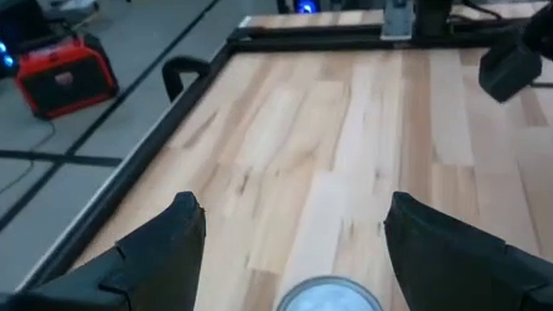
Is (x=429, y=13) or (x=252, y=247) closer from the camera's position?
(x=252, y=247)

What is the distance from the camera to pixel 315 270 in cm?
38.3

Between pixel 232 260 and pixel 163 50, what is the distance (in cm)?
298.1

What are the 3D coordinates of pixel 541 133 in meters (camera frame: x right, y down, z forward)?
(0.313, -0.027, 0.487)

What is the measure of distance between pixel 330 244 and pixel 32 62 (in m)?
2.53

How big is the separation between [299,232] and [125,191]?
0.23 m

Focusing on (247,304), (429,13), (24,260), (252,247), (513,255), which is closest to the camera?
(513,255)

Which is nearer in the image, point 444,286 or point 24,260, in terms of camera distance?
point 444,286

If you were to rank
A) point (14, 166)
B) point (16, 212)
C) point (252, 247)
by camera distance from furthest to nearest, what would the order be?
point (14, 166)
point (16, 212)
point (252, 247)

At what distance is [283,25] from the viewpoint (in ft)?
2.85

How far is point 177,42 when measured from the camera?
3.16 metres

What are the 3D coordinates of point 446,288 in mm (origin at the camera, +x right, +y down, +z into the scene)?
(32, 25, 78)

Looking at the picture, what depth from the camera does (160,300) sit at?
71 millimetres

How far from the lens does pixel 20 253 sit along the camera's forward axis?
5.338ft

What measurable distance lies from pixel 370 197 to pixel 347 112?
0.568ft

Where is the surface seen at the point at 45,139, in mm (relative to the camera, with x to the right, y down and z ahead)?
(-1385, -96, 2322)

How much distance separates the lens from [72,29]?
3821mm

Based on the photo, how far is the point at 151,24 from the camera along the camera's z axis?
3.62 metres

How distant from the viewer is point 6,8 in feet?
9.84

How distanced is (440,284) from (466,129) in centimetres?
48.2

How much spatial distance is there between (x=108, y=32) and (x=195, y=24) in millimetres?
893

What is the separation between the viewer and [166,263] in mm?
73

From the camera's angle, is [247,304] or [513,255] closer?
[513,255]
